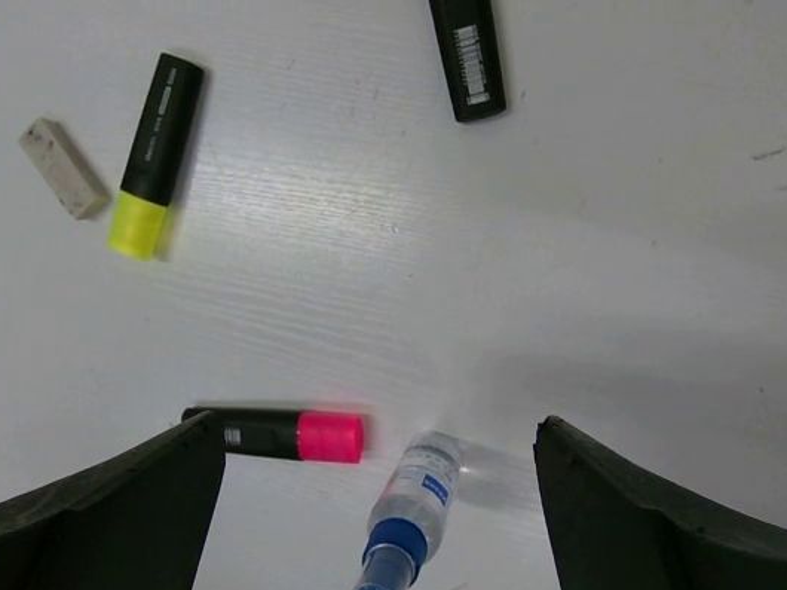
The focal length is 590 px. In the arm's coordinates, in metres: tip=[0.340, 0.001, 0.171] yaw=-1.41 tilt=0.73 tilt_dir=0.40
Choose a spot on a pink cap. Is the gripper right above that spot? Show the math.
Pink cap: at (330, 437)
Where the gripper would land: (455, 341)
Gap right in the image ≈ -0.064 m
Gap up in the image ≈ -0.050 m
Image right, in the arm's axes = (cos(yaw), sin(yaw)) = (cos(-1.41), sin(-1.41)) = (0.160, -0.987)
Image up, in the arm's axes = (-sin(yaw), cos(yaw)) = (0.987, 0.160)
Move = gap right × image right + gap up × image up = -0.064 × (0.160, -0.987) + (-0.050) × (0.987, 0.160) = (-0.060, 0.055) m
Target = tip + move = (0.340, 0.001) + (-0.060, 0.055) = (0.280, 0.056) m
Distance to move = √((-0.060)² + 0.055²) = 0.081 m
Lined up (within 0.02 m)? 0.081 ≥ 0.02, so no
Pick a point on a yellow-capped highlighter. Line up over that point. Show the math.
Yellow-capped highlighter: at (152, 171)
Where the gripper would land: (455, 341)
Gap right in the image ≈ -0.157 m
Gap up in the image ≈ 0.086 m
Image right, in the arm's axes = (cos(yaw), sin(yaw)) = (cos(-1.41), sin(-1.41)) = (0.160, -0.987)
Image up, in the arm's axes = (-sin(yaw), cos(yaw)) = (0.987, 0.160)
Move = gap right × image right + gap up × image up = -0.157 × (0.160, -0.987) + 0.086 × (0.987, 0.160) = (0.060, 0.169) m
Target = tip + move = (0.340, 0.001) + (0.060, 0.169) = (0.400, 0.170) m
Distance to move = √(0.060² + 0.169²) = 0.179 m
Lined up before the move (within 0.02 m)? 0.179 ≥ 0.02, so no
